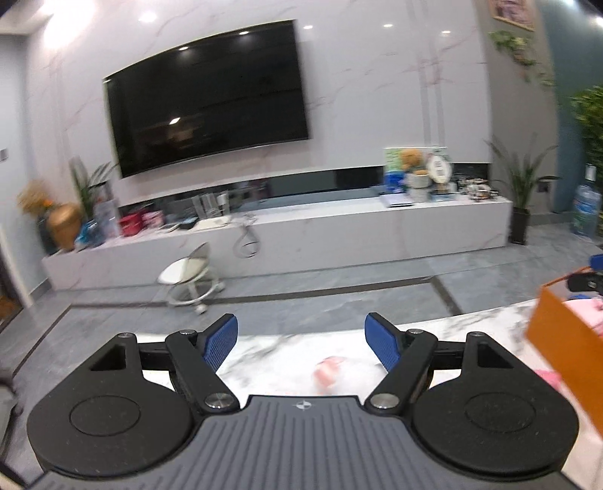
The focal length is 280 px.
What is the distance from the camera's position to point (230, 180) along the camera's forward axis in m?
1.599

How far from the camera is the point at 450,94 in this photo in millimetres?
1331

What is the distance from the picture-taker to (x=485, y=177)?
1549mm

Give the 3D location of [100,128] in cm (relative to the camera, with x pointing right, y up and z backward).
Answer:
(-138.3, 84.0, -140.3)

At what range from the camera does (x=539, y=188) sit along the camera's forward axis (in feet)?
5.122

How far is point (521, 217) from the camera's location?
141.6 centimetres

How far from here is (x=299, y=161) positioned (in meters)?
1.552

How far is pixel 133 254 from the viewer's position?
1518mm

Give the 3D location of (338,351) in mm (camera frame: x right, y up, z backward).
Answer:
(62, -177, -473)

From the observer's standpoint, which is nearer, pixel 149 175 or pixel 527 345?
pixel 527 345

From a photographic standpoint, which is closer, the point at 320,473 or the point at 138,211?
the point at 320,473

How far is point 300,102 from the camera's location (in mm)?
1310

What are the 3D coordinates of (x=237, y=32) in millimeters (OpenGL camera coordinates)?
(-350, 1163, -1123)

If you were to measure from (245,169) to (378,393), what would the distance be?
1.632m

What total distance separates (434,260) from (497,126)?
40.58 inches

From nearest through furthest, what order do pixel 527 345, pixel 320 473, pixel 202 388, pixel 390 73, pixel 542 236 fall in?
pixel 320 473
pixel 202 388
pixel 527 345
pixel 390 73
pixel 542 236

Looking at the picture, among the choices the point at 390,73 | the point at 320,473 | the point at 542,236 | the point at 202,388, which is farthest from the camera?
the point at 542,236

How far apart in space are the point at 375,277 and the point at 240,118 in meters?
1.096

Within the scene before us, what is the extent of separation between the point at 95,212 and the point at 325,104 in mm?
1694

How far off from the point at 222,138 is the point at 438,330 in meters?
1.382

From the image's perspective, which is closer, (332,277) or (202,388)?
(202,388)

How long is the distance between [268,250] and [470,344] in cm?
143.9

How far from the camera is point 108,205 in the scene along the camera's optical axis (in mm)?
1603
